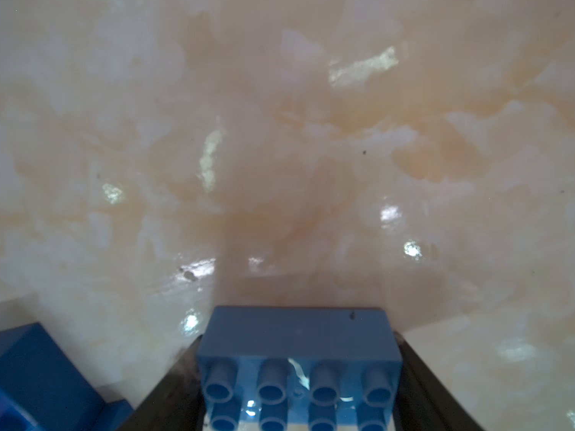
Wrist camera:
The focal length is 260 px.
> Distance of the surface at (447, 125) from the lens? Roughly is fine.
7 centimetres
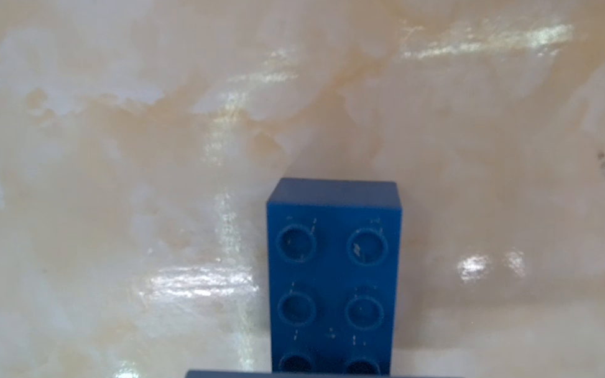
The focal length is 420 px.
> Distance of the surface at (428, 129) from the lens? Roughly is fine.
11 centimetres
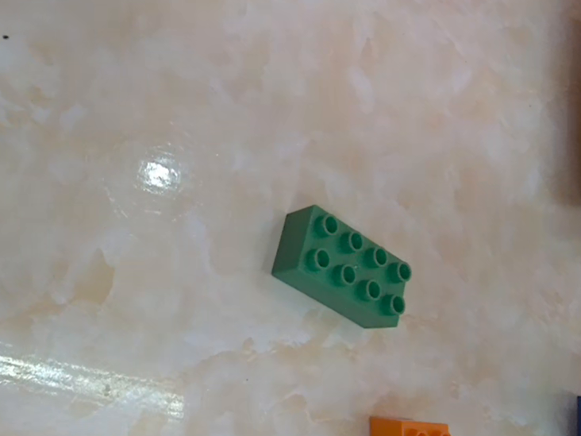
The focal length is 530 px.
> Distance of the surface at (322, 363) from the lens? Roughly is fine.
27 centimetres
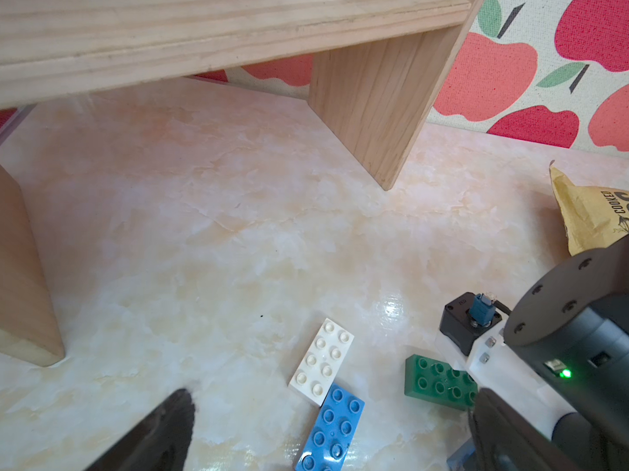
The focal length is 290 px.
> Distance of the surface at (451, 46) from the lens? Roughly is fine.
25 centimetres
